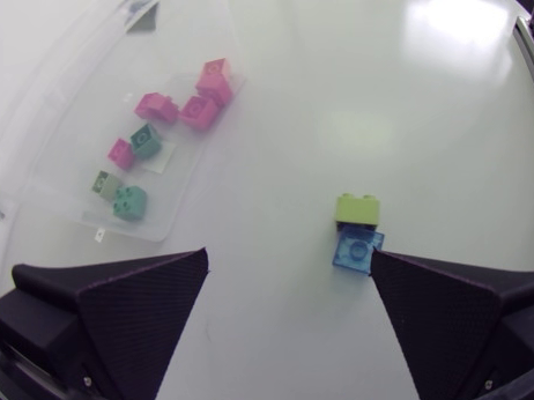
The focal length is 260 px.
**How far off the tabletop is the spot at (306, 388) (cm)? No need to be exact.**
About 0 cm.

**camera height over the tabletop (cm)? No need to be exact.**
About 21 cm.

